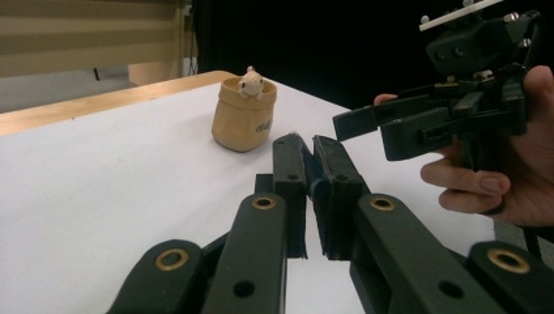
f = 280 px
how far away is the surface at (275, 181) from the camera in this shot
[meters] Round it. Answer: Approx. 0.08 meters
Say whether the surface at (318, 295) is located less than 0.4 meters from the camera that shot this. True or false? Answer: True
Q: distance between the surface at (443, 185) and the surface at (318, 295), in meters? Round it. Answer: Approx. 0.14 meters
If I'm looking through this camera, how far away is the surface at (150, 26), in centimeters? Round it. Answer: Approx. 162 centimeters
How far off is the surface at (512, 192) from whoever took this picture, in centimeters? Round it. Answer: Approx. 23 centimeters
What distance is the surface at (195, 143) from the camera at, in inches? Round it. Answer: Approx. 15 inches
